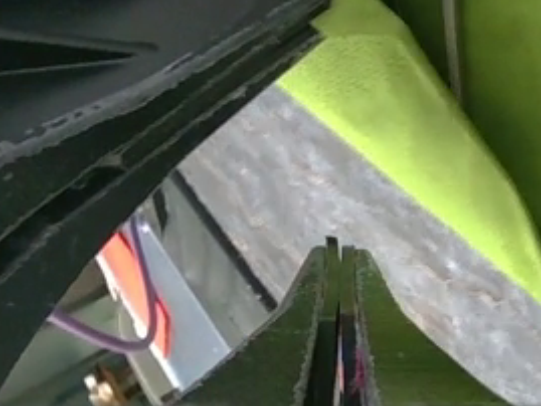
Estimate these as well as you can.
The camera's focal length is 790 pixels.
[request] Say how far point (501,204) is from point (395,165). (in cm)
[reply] The segment joining point (501,204) and point (395,165) has a length of 3.4 centimetres.
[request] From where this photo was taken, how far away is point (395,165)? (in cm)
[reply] Relative to the camera, point (395,165) sits at a depth of 18.4 centimetres.
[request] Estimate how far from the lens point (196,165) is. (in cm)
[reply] The z-distance from the camera to point (196,165) is 39.7 centimetres.
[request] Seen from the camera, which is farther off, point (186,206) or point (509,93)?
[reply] Of the pair point (186,206) and point (509,93), the one farther out is point (186,206).
